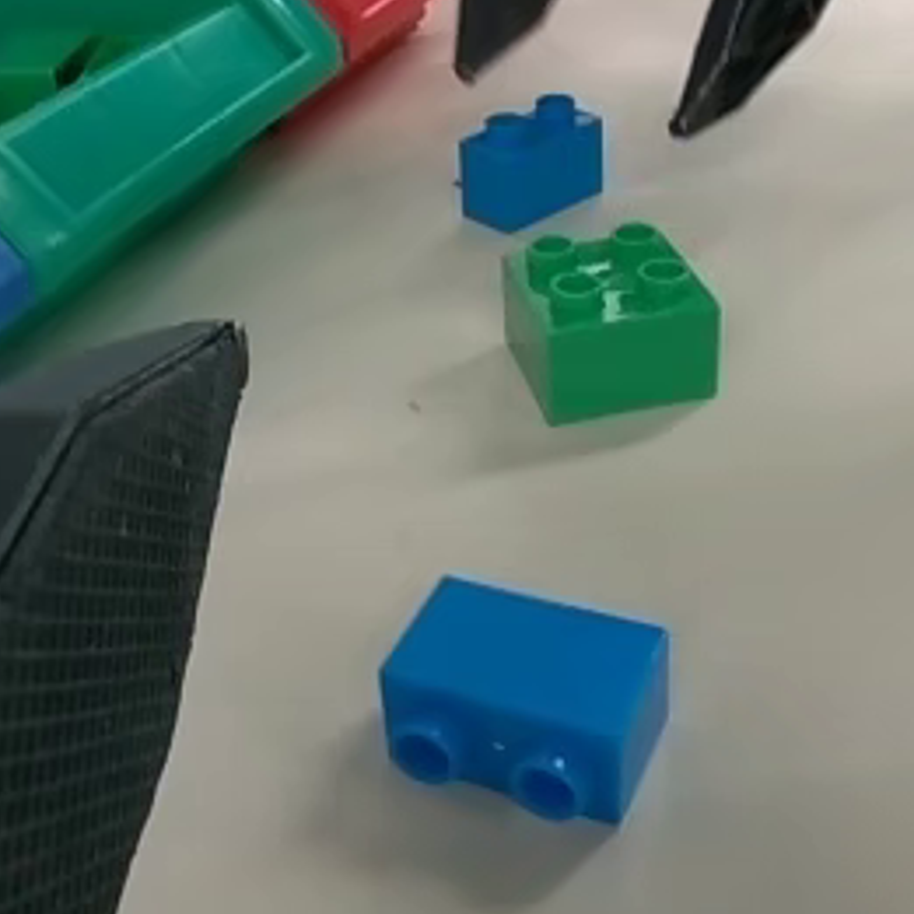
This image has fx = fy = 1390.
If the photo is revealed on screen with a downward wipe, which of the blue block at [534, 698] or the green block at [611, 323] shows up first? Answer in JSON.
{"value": "the green block"}
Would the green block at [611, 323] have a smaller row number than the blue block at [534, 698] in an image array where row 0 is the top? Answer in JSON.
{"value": "yes"}
